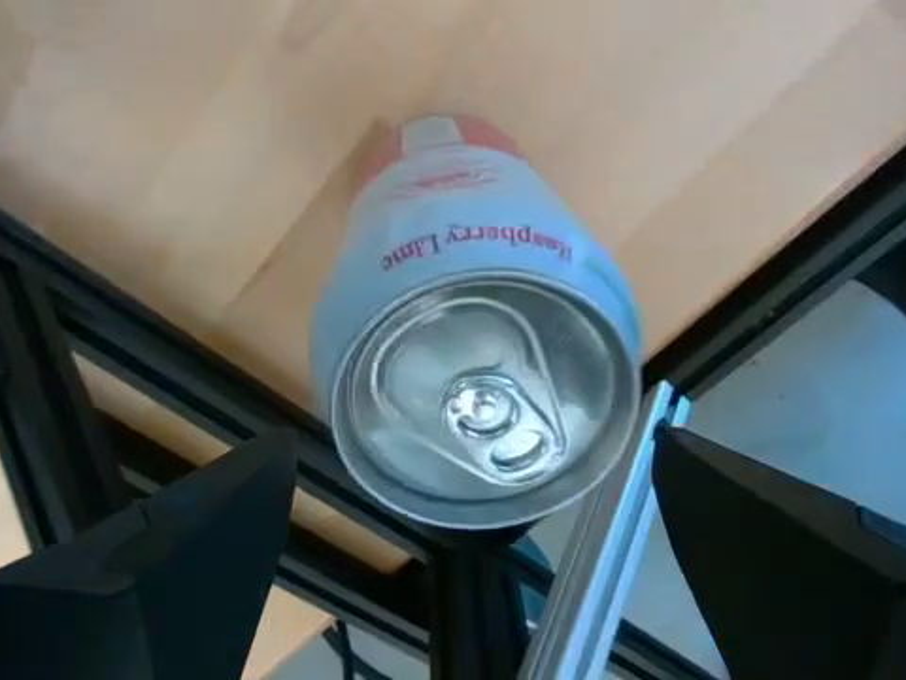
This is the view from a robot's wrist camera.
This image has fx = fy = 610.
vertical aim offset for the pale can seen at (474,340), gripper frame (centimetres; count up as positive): +1.7
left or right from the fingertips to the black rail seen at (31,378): left
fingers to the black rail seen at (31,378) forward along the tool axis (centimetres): 6.8
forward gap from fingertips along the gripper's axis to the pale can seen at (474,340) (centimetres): 1.2
